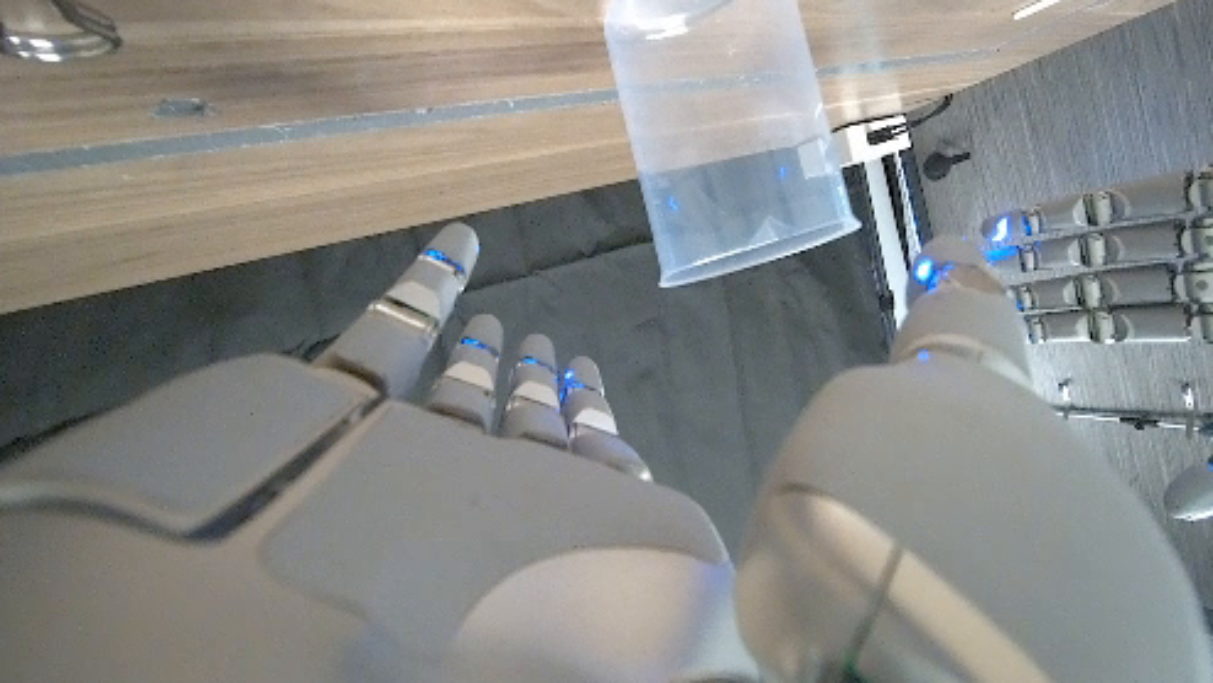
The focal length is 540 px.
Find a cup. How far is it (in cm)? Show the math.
Position in the image: (718, 99)
Edge pixels: (626, 125), (817, 78)
Size in the image = sqrt((817 - 626)**2 + (125 - 78)**2) = 197 px
True size ~ 6.6 cm
Distance from the camera = focal length * true size / size in the image = 540 * 6.6 / 197 = 18.1 cm
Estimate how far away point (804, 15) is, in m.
0.26
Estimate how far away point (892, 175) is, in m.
1.84
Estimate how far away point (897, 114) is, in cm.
76.8
